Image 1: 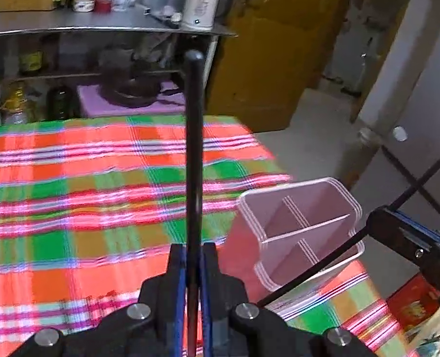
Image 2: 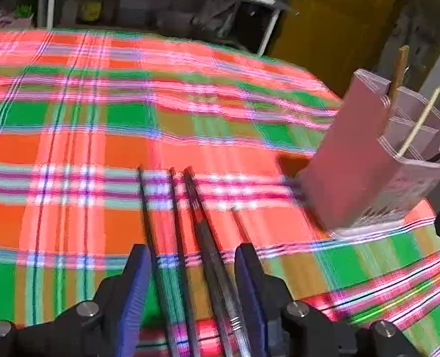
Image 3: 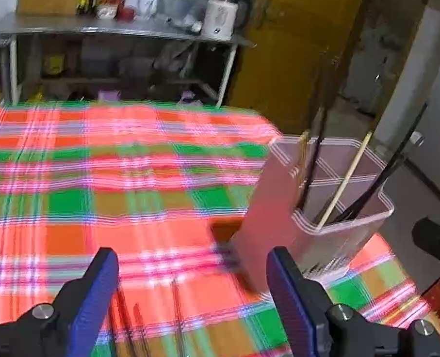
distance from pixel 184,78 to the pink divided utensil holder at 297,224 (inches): 60.9
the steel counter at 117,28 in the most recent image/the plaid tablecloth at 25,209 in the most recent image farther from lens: steel counter
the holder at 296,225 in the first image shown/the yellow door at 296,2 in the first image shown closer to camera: holder
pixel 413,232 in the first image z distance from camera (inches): 5.6
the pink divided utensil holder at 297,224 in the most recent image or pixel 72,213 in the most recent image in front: pink divided utensil holder at 297,224 in the most recent image
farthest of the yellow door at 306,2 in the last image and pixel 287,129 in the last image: pixel 287,129 in the last image
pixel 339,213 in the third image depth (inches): 12.1
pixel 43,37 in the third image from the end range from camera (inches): 44.3
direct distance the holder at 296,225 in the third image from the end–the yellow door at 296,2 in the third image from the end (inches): 63.8
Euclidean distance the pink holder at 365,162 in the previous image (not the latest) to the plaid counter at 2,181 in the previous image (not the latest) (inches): 12.3
